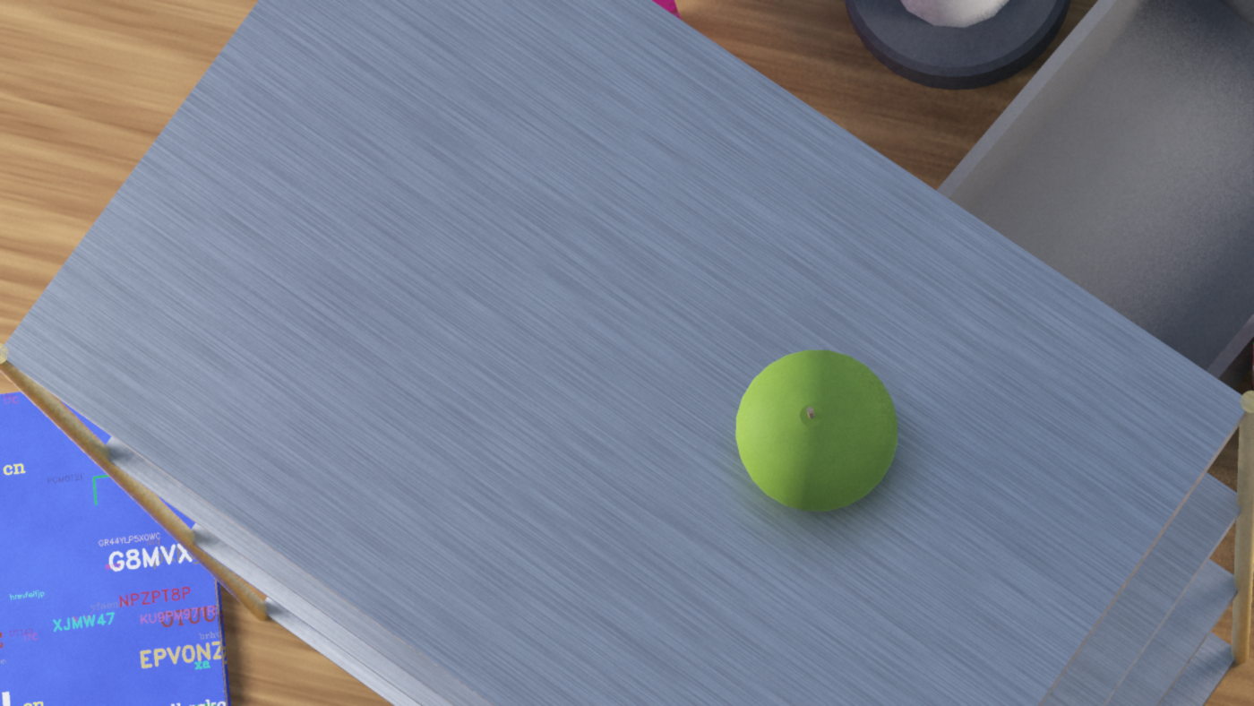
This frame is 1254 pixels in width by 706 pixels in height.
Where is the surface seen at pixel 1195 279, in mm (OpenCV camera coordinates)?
(297, -38, 2820)

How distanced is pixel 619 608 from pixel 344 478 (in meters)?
0.125

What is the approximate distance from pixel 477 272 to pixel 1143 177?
72.2 cm

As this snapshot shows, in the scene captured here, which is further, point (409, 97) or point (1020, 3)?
point (1020, 3)

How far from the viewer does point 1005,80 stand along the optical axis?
9.370ft

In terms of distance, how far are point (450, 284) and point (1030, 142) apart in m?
0.712

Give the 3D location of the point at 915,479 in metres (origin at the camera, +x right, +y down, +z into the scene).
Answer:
(0.116, 0.051, 2.159)

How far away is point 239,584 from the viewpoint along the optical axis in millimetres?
2743

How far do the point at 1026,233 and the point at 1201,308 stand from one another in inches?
3.95

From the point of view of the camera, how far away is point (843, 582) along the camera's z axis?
2.153 metres

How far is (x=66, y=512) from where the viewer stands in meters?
2.840

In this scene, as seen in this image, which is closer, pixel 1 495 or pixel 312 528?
pixel 312 528

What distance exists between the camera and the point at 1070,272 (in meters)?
2.827

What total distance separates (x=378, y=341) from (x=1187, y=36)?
78.2cm

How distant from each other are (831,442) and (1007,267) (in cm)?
12.1

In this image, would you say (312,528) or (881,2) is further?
(881,2)

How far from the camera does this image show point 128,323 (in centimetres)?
220.7

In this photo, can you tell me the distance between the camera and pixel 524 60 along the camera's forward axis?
221.3 cm

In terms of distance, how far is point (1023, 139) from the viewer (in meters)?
2.823

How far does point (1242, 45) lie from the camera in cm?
284.4

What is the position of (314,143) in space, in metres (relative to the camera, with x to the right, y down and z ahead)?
(-0.128, -0.086, 2.215)
